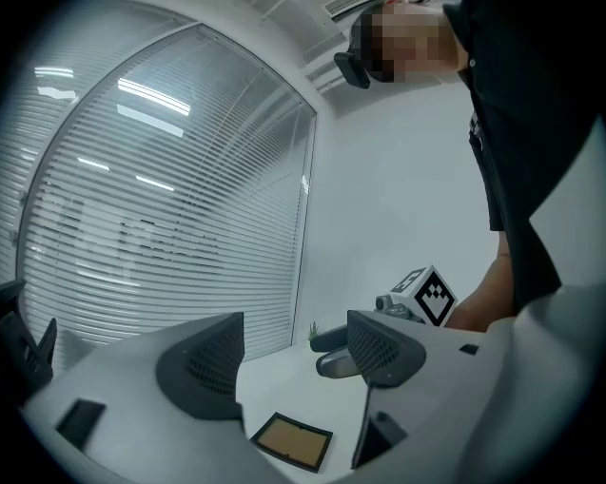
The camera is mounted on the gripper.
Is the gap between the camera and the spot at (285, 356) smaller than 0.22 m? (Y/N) N.
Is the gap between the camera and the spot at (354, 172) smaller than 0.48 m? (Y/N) N.
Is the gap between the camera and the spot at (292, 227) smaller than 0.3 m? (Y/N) N.
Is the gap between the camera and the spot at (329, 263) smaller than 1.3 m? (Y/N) Y.
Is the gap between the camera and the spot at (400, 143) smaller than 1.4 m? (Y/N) Y.
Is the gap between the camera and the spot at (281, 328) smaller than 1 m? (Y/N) Y.
